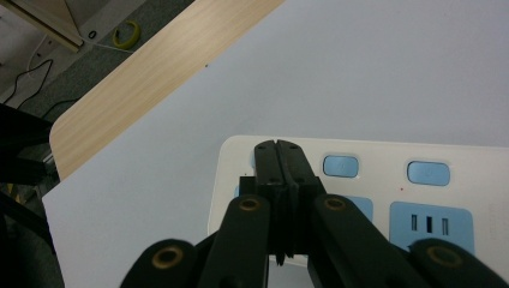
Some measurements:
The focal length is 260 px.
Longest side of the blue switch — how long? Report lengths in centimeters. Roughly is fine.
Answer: I make the blue switch about 2 cm.
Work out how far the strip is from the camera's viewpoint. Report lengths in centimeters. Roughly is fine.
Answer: 12 cm from the camera.
